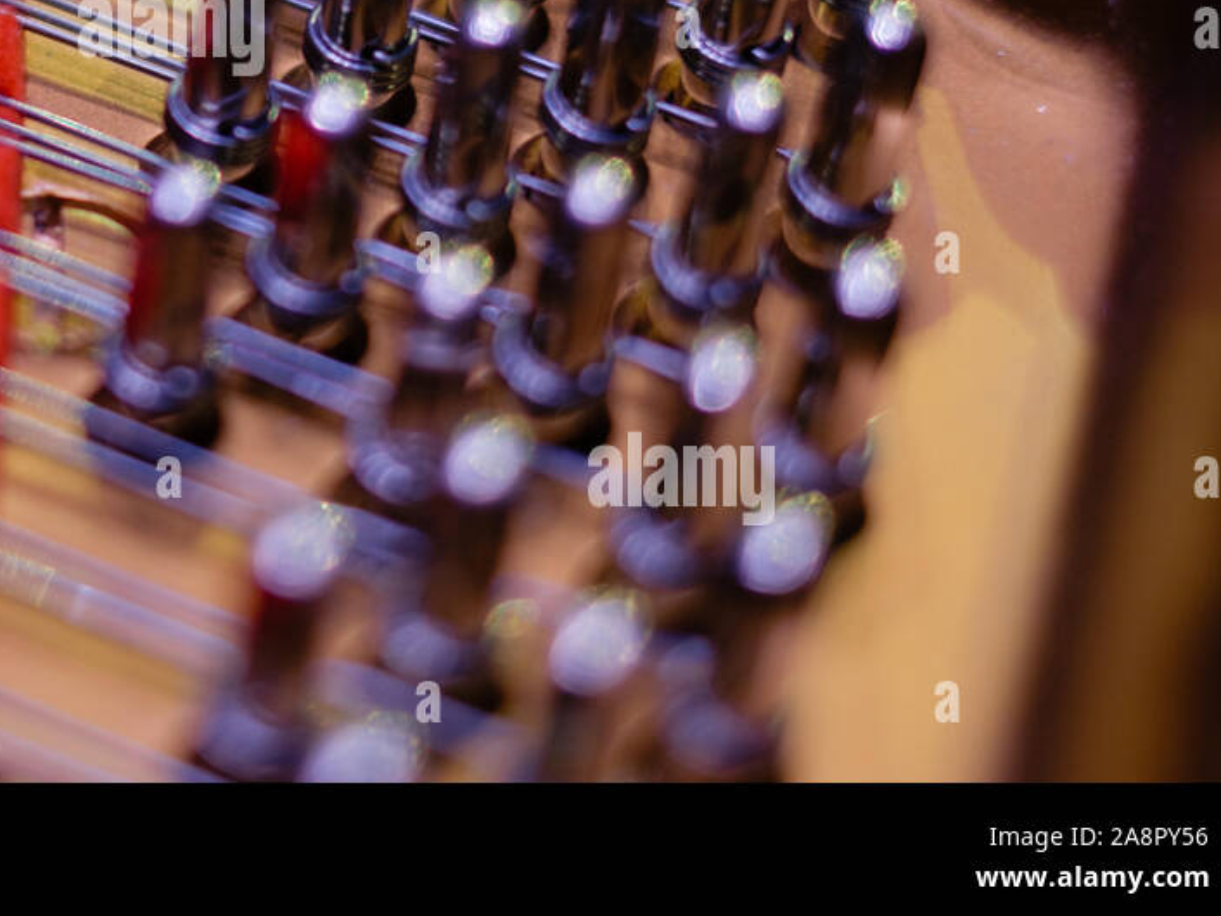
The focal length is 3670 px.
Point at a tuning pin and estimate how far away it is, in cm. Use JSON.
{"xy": [462, 562], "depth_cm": 29.9}
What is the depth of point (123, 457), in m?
0.320
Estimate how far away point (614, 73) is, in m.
0.333
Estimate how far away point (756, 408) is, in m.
0.319
